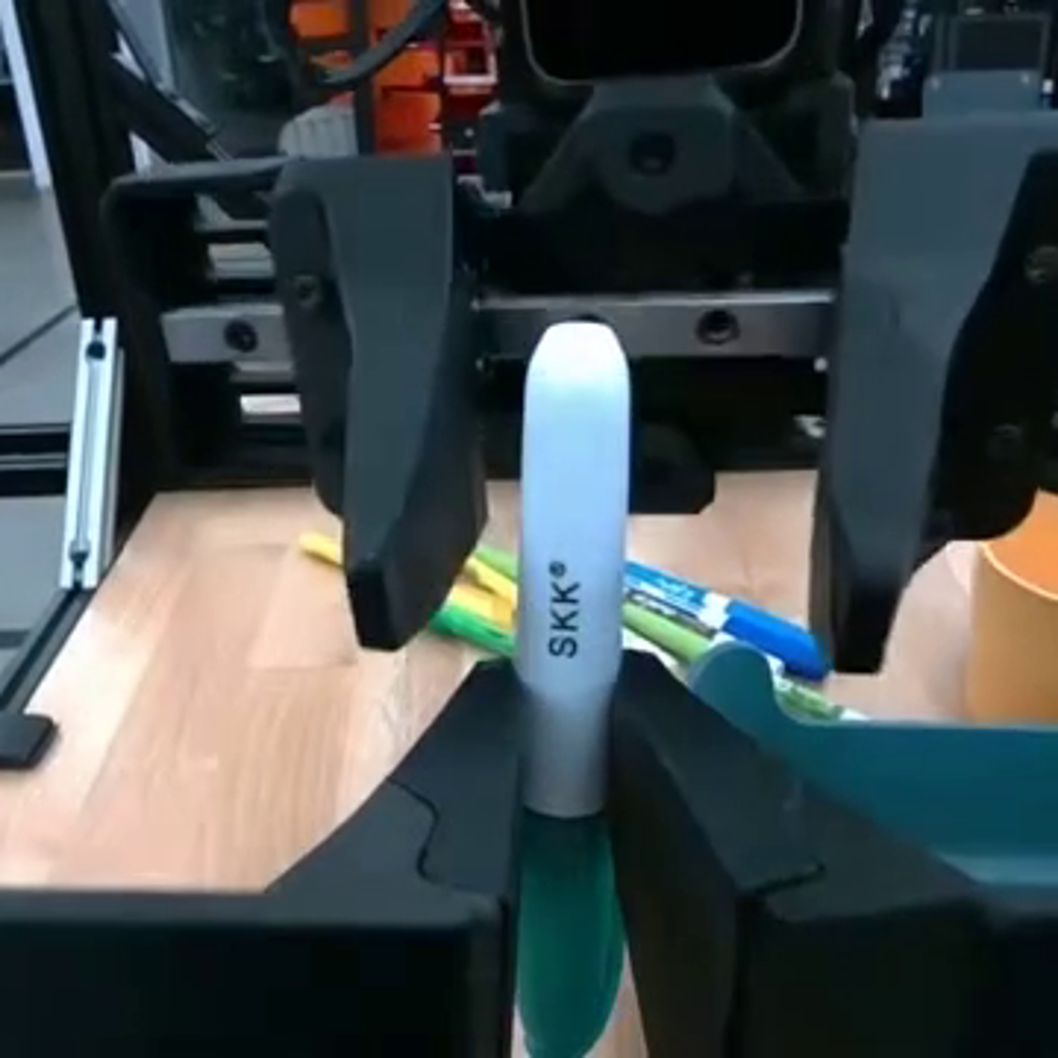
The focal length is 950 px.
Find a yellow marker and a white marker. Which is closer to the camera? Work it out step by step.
Yellow marker: pixel (489, 606), depth: about 43.2 cm
White marker: pixel (574, 483), depth: about 9.0 cm
Depths: 9.0 < 43.2
Answer: white marker
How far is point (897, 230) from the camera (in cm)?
11.4
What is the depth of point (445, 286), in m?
0.124
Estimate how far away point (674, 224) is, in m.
0.147
